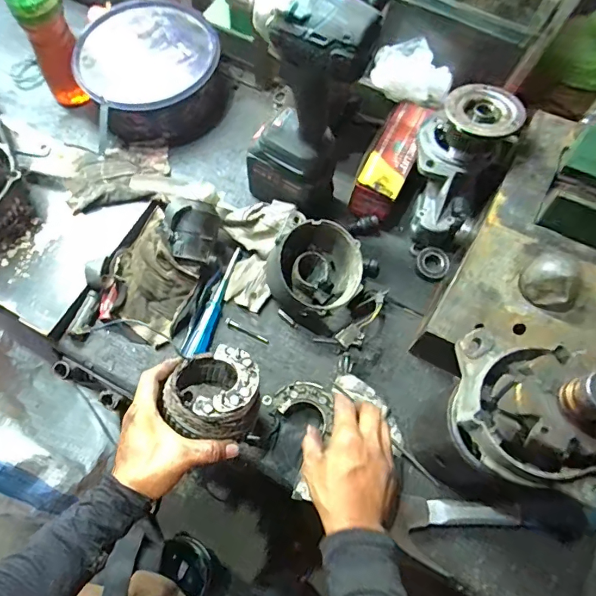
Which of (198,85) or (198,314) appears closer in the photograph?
(198,314)

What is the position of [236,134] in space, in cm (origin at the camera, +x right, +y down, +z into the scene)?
(-11.0, -27.3, 76.2)

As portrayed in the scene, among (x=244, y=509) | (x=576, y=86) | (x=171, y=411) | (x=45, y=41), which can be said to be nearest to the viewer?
(x=171, y=411)

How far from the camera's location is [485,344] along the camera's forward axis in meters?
0.44

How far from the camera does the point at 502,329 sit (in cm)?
54.0

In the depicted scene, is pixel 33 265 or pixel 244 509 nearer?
pixel 33 265

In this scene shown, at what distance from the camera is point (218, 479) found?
4.336ft

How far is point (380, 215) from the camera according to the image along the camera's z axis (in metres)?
0.70

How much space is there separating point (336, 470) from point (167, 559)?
1037 mm

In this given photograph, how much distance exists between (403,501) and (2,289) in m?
0.61

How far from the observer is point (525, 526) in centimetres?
51.3

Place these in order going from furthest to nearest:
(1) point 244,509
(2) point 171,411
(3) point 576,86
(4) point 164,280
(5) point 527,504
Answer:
(1) point 244,509 > (3) point 576,86 > (4) point 164,280 > (5) point 527,504 > (2) point 171,411

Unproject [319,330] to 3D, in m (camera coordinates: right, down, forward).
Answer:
(0.026, 0.048, 0.616)

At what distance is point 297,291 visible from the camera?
0.61m

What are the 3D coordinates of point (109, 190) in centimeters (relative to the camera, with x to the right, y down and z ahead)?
(-28.7, -16.0, 64.4)

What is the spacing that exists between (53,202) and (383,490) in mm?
617

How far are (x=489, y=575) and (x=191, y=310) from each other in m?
0.49

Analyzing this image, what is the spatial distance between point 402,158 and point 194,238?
0.33 meters

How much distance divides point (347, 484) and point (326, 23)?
432 mm

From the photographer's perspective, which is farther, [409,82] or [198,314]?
[409,82]

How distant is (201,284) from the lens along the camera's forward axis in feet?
1.98

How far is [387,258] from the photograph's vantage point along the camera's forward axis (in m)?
0.69

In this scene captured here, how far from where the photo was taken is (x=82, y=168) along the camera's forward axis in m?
0.67
